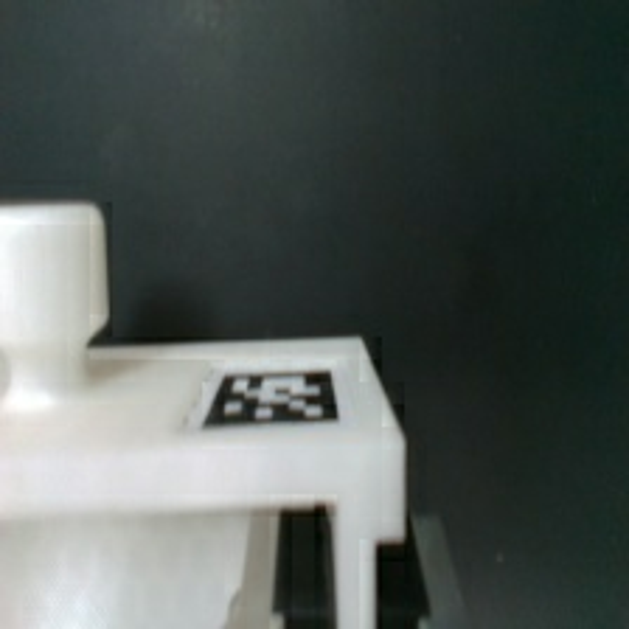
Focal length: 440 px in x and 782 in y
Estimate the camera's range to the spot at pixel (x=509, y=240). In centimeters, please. 10.9
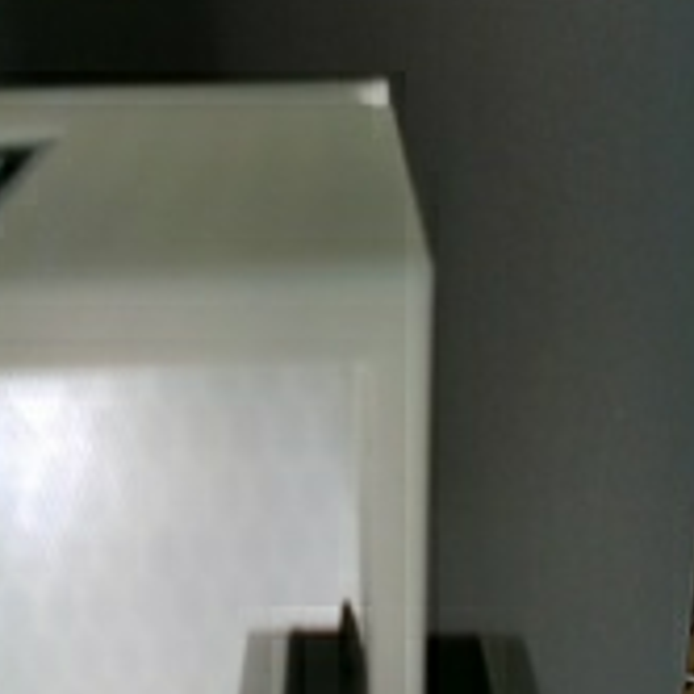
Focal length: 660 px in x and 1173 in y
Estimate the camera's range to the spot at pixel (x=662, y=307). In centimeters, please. 15.8
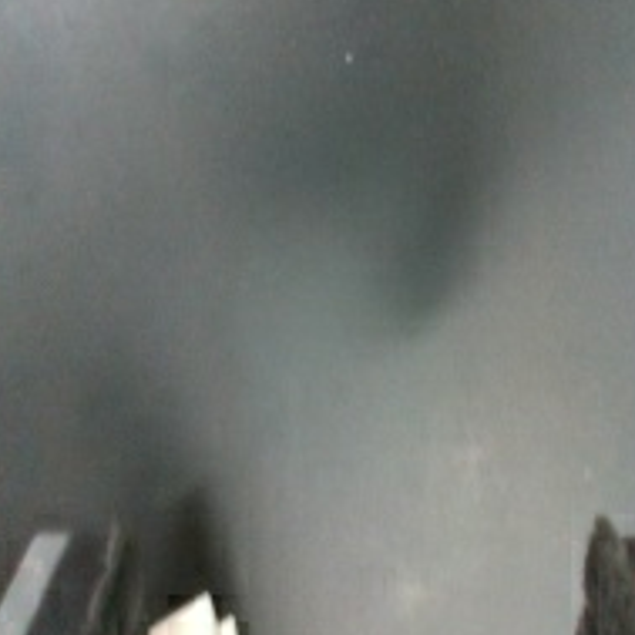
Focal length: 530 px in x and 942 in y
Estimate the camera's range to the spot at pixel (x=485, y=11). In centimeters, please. 11.0
